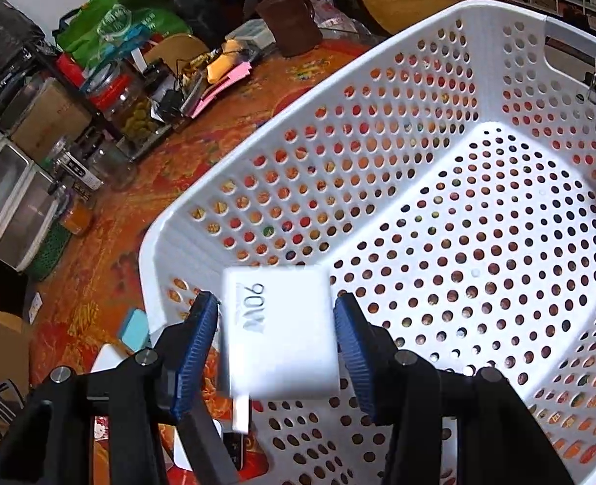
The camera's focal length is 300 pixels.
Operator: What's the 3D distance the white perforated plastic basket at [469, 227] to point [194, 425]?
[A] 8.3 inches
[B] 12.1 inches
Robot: [A] 8.3 inches
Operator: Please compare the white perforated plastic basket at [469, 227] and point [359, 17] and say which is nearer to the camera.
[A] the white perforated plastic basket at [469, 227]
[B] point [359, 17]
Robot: [A] the white perforated plastic basket at [469, 227]
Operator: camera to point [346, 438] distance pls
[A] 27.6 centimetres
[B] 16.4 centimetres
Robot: [B] 16.4 centimetres
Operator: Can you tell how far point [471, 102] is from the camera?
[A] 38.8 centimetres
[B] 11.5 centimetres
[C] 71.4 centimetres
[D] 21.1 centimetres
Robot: [D] 21.1 centimetres
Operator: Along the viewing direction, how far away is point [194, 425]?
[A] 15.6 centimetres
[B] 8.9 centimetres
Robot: [B] 8.9 centimetres
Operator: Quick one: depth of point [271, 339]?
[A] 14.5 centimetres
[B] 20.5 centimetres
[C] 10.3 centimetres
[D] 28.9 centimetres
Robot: [C] 10.3 centimetres
